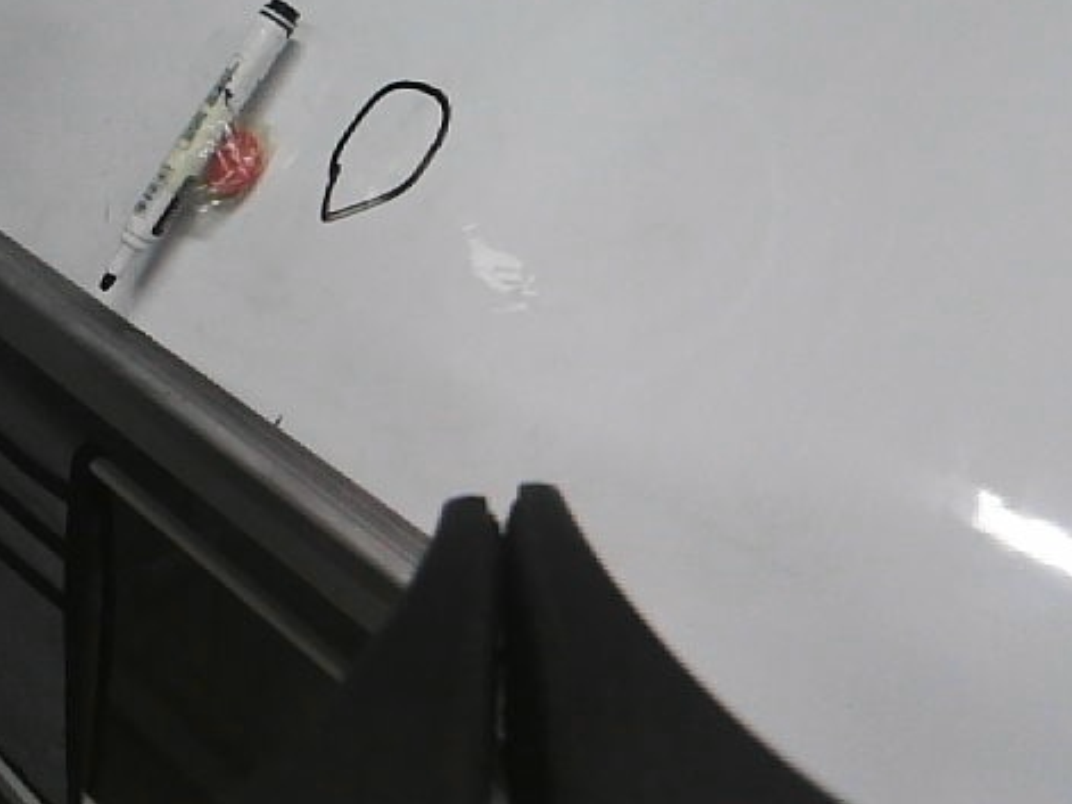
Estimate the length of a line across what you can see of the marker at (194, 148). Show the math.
Physical size ≈ 14.2 cm
Edge pixels: (104, 289), (286, 6)
Size in pixels = √((286 − 104)² + (289 − 6)²) = 336 px
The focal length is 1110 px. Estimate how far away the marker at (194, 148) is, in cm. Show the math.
Depth = focal length × physical size / size in pixels = 1110 × 14.2 / 336 = 46.9 cm
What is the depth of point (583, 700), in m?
0.075
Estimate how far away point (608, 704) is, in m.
0.074
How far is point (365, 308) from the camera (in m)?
0.423
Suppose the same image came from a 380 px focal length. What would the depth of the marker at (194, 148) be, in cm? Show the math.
Depth = focal length × physical size / size in pixels = 380 × 14.2 / 336 = 16.1 cm
